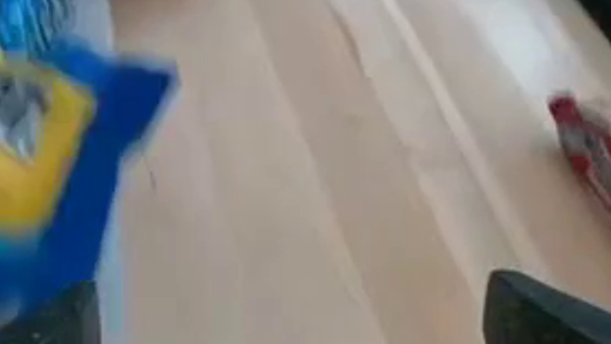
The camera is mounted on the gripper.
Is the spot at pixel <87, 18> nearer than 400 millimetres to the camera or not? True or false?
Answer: True
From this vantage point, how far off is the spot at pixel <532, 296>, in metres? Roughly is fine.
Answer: 0.10
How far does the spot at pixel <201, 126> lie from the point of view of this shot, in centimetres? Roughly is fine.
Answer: 30
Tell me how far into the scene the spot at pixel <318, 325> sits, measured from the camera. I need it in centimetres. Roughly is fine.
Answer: 26
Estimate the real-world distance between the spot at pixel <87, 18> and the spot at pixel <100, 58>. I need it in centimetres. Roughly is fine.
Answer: 7
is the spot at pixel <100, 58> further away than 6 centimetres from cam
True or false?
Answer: True
